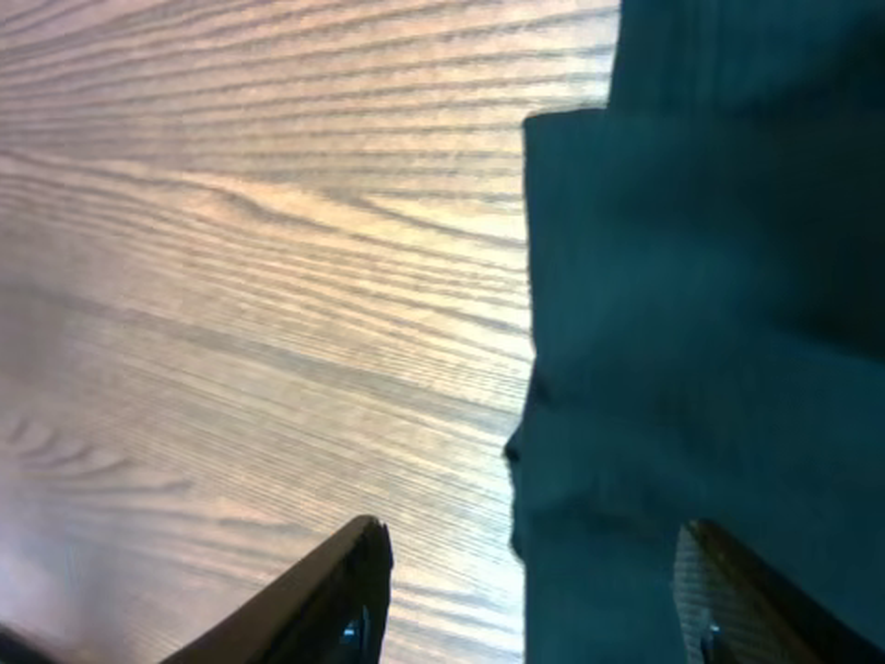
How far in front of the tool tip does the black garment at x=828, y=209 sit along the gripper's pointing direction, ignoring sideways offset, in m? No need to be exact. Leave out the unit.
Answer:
0.04
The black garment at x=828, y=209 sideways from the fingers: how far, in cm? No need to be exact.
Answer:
6 right
